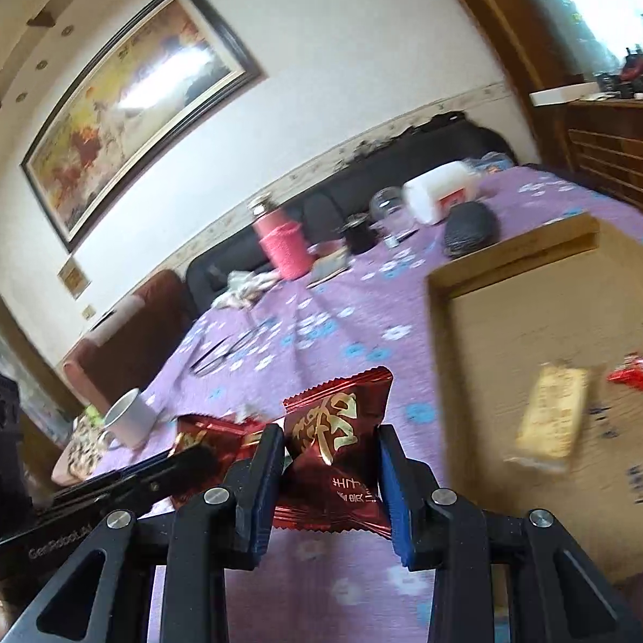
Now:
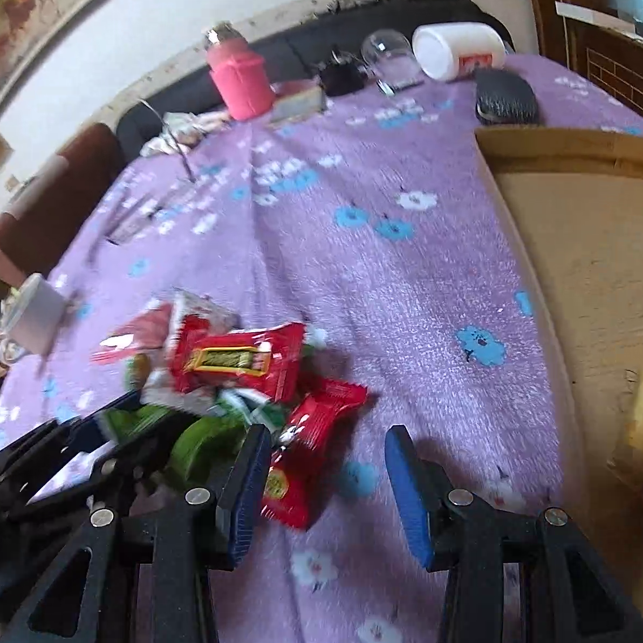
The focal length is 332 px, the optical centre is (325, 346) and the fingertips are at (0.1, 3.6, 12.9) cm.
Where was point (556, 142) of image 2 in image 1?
[491, 258]
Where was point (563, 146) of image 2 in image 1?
[498, 259]
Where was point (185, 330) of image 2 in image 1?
[244, 426]
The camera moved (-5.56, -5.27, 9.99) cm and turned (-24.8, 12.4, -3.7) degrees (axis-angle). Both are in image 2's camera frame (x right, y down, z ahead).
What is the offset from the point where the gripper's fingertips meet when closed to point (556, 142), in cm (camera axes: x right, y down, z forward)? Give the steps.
In image 1: (491, 258)
Lens distortion: too large to triangulate
Depth by eye ≈ 16.2 cm
Right of the camera ≈ 16.8 cm
Down from the camera ≈ -14.9 cm
From the fingertips = (right, down, depth) − fingertips = (16.8, -14.9, 16.2) − (0.1, 3.6, 12.9) = (16.7, -18.5, 3.3) cm
Is that point where the fingertips would close? no
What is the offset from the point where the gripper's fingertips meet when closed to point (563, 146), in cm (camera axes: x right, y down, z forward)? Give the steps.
In image 1: (498, 259)
Lens distortion: too large to triangulate
Depth by eye ≈ 16.3 cm
Right of the camera ≈ 17.5 cm
Down from the camera ≈ -14.7 cm
From the fingertips = (right, down, depth) − fingertips = (17.5, -14.7, 16.3) − (0.1, 3.6, 12.9) = (17.4, -18.3, 3.4) cm
Is that point where the fingertips would close? no
